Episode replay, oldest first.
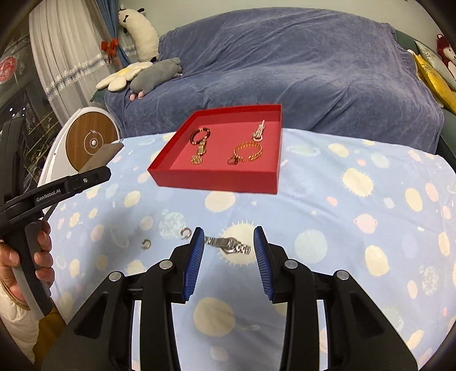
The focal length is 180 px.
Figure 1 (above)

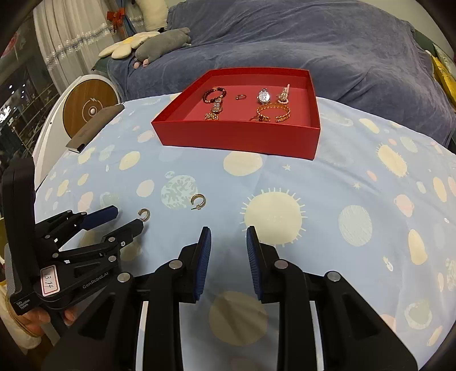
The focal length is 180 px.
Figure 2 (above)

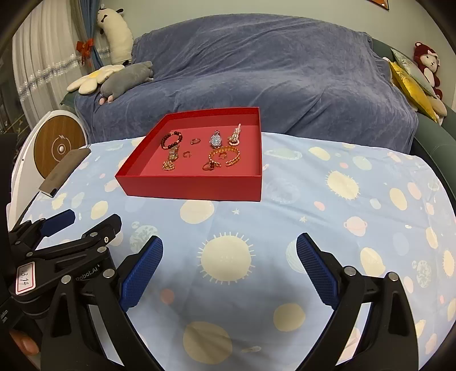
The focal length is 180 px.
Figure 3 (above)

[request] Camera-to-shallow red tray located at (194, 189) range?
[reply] 9.8in from the camera.
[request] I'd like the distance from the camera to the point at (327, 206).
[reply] Somewhere near 9.1in.
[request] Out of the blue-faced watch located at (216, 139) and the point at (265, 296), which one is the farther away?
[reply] I'd go with the blue-faced watch located at (216, 139).
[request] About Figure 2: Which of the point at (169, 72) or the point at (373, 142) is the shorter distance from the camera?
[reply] It looks like the point at (373, 142) is nearer.
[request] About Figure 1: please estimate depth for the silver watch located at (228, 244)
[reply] I'd say 9.0in.
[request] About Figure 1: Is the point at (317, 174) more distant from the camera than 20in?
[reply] nope
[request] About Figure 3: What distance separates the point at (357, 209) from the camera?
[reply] 8.6in, roughly.
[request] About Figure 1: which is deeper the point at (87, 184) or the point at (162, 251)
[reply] The point at (162, 251) is further.
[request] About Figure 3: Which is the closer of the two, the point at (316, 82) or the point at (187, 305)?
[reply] The point at (187, 305), I think.
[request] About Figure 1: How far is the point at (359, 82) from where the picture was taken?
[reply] The camera is 21.9in from the point at (359, 82).
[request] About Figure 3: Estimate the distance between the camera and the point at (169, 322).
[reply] About 5.6in from the camera.
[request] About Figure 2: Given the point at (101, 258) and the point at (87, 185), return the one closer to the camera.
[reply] The closer one is the point at (101, 258).
